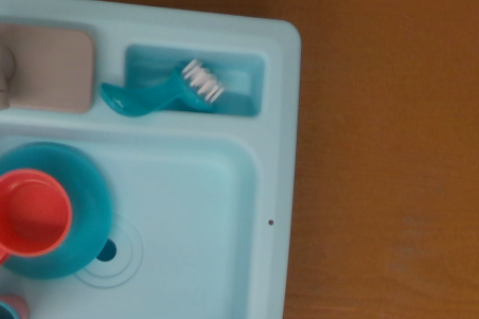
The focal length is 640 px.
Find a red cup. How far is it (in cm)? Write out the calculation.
Location: (27, 212)
Opposite edges: (26, 256), (28, 168)
Span in the image = √((28 - 26)² + (256 - 168)²) = 88 px
True span ≈ 5.9 cm
Depth = focal length × true span / span in the image = 640 × 5.9 / 88 = 42.9 cm
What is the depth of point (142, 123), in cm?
42.3
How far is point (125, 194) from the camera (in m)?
0.487
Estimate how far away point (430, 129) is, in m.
0.538
